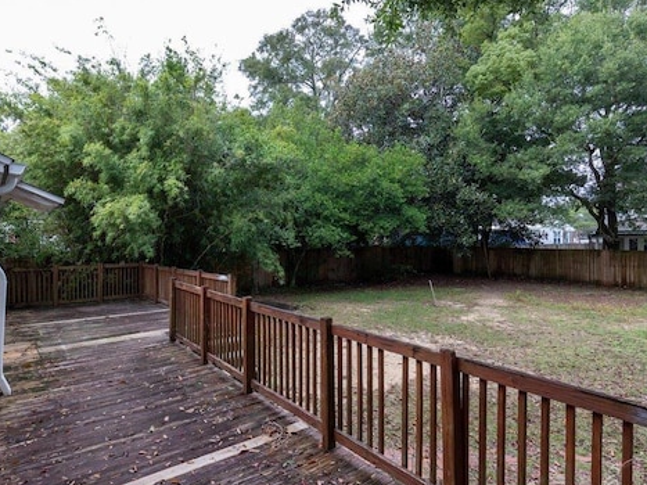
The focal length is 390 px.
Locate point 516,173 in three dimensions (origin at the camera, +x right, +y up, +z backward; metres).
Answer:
(6.69, 2.40, -14.42)

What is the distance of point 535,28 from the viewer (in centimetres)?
1600

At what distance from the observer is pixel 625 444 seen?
1658 millimetres

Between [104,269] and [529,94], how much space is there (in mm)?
14361

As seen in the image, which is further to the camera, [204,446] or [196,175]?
[196,175]

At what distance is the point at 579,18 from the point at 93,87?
48.5 ft

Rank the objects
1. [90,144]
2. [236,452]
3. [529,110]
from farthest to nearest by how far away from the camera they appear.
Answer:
[529,110] → [90,144] → [236,452]

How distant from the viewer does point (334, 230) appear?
12.8m

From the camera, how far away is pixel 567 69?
42.7ft

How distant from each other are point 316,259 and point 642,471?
42.1 feet

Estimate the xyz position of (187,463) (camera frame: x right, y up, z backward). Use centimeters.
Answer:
(-100, -162, -281)

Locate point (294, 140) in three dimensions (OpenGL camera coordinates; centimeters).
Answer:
(-100, 331, -1280)

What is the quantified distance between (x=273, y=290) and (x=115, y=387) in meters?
9.64

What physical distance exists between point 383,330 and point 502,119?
10.6 meters

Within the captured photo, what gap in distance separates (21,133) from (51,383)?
7.31 metres

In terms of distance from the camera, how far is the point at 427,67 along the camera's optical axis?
16387 mm

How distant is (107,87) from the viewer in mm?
8701

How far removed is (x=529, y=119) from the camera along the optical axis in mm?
13896

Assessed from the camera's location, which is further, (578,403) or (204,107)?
(204,107)

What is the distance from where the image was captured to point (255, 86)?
22646 millimetres

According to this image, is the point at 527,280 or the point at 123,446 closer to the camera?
the point at 123,446

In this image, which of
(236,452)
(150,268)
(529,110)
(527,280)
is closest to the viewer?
(236,452)

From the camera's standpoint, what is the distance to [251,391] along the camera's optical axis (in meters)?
4.06
